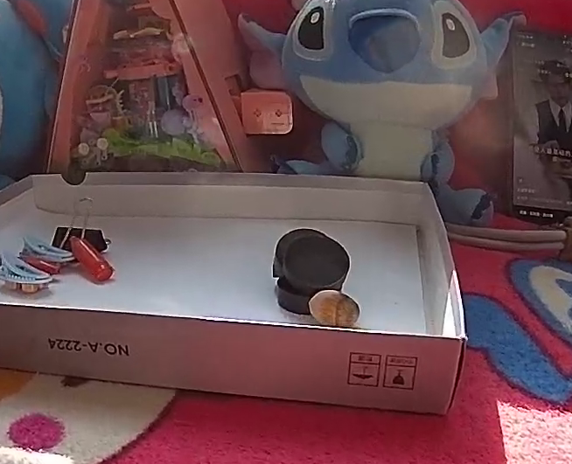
distance pixel (216,265) to the phone at (554,127) (metres): 0.30
the phone at (554,127) depth (from camera) (metres): 0.50
d(pixel (12,412), pixel (17,79)) (metres): 0.33
range pixel (338,69) to pixel (491,453) (metres): 0.29
